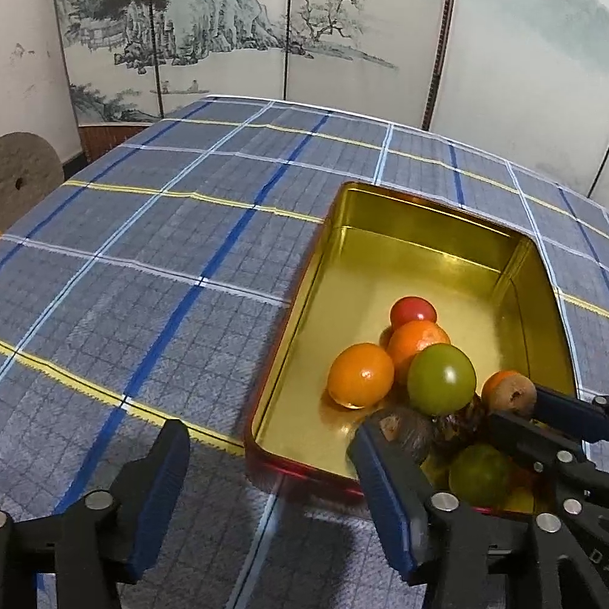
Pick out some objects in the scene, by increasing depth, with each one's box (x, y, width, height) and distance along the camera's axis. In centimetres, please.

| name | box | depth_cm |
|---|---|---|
| green round fruit | [449, 443, 64, 65] | 15.3 |
| green round fruit | [407, 343, 69, 73] | 16.4 |
| dark brown round fruit | [368, 405, 63, 60] | 17.4 |
| dark brown round fruit | [429, 394, 57, 66] | 18.1 |
| orange fruit | [326, 343, 68, 66] | 19.1 |
| orange fruit | [386, 320, 65, 66] | 19.9 |
| red round fruit | [390, 296, 47, 34] | 22.6 |
| gold rectangular tray | [246, 182, 329, 304] | 28.4 |

